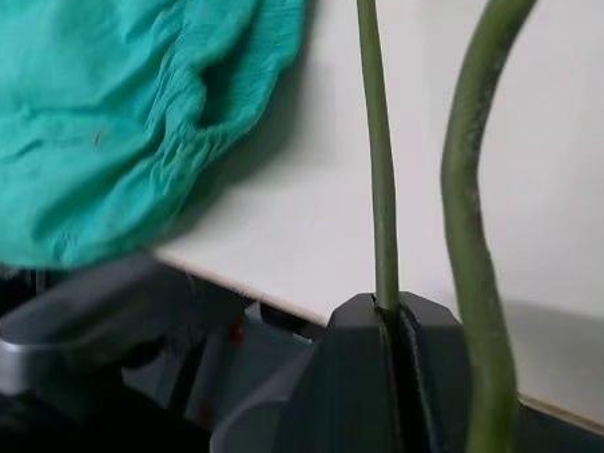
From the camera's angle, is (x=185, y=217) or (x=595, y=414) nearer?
(x=595, y=414)

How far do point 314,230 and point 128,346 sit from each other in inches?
14.08

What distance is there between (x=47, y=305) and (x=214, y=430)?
0.21 metres

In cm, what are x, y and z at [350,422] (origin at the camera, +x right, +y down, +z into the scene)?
(0.6, 2.3, 5.9)

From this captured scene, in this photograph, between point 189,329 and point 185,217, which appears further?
point 189,329

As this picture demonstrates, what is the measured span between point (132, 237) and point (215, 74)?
60 millimetres

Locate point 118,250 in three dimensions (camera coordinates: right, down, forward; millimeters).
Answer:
(-63, 8, 186)

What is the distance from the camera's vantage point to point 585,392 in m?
0.12

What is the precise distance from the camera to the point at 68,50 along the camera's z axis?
19.9cm

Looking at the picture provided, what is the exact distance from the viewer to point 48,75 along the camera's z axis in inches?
7.98

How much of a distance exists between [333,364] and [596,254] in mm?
87

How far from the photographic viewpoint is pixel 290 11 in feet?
0.55

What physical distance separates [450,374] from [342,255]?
3.57 inches

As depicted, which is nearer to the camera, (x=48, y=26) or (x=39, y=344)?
(x=48, y=26)

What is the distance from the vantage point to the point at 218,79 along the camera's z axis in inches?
6.54

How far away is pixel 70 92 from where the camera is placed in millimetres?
196

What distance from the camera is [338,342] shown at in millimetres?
72

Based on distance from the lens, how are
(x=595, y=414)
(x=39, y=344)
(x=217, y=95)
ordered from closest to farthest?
(x=595, y=414)
(x=217, y=95)
(x=39, y=344)

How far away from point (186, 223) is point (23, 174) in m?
0.08

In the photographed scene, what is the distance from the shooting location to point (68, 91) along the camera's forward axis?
19.6 cm

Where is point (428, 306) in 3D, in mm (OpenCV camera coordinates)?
(20, 13, 82)

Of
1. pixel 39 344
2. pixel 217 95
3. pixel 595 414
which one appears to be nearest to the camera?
pixel 595 414

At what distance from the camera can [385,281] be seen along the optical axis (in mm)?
89
